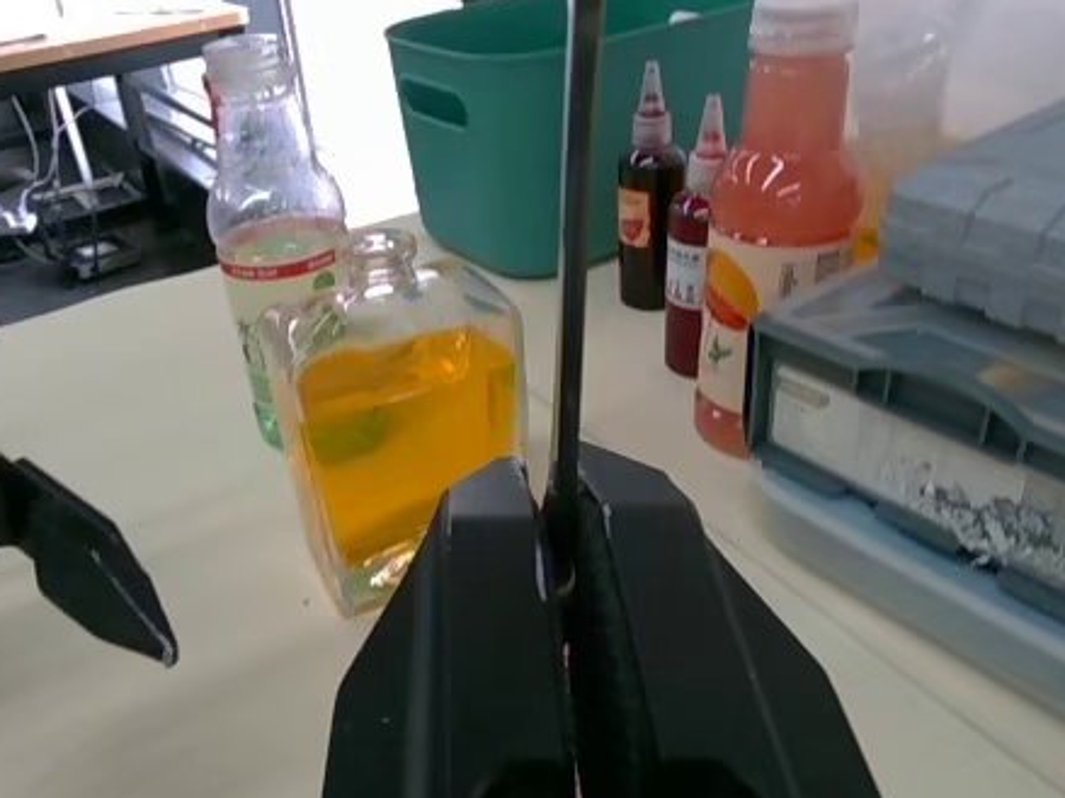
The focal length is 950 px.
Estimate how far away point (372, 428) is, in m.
0.339
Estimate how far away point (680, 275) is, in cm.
47.8
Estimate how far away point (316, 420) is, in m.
0.332
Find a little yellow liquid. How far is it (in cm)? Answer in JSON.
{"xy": [411, 415], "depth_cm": 34.2}
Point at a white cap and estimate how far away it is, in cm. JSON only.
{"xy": [794, 23], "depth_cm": 36.3}
